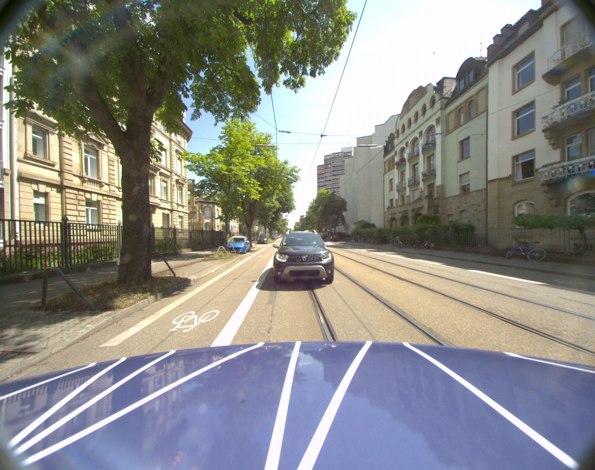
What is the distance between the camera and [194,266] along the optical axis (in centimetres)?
1153

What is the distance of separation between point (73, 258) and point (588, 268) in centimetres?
2025

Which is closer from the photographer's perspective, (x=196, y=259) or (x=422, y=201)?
(x=196, y=259)

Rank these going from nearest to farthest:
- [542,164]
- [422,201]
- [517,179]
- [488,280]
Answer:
[488,280] < [542,164] < [517,179] < [422,201]

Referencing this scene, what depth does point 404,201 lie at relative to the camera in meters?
32.0

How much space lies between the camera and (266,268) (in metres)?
10.5

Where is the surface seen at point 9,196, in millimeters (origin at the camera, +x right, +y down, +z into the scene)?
(-14929, -2117, 10774)

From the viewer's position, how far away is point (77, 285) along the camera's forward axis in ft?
22.1

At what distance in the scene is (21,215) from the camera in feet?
37.0

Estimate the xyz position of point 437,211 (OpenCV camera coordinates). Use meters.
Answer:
(15.55, -2.87, 23.43)

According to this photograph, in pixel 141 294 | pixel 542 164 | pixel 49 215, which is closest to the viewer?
pixel 141 294

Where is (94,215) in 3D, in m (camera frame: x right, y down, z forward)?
(-15.48, -1.63, 15.84)

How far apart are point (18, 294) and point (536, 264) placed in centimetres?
1886

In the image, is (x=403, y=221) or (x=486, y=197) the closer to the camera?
(x=486, y=197)

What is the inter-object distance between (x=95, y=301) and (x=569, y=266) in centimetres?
1631

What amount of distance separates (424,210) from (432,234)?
290 inches

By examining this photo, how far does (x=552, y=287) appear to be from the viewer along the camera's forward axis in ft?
20.5

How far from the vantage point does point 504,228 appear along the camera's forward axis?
56.1 ft

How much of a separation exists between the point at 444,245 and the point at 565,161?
27.9 feet

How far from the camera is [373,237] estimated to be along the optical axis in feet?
93.2

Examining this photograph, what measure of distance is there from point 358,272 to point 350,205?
60.3 meters

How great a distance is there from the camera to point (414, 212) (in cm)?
2588
